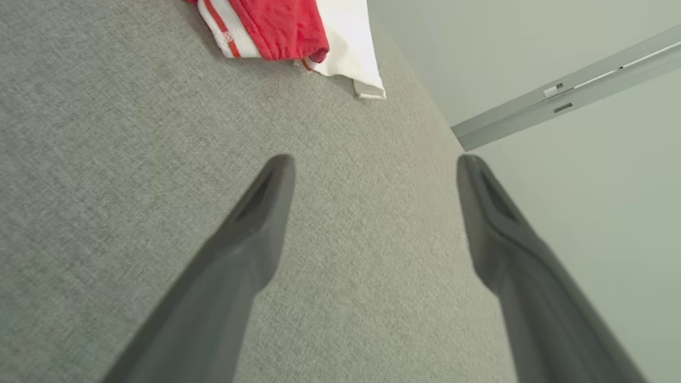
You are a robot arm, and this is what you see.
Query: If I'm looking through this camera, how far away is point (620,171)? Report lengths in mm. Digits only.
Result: 799
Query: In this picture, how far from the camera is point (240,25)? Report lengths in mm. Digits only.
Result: 202
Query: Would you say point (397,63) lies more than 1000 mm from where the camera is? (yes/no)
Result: No
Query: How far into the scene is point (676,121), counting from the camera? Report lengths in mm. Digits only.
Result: 704
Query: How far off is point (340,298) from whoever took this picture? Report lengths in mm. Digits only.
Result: 232
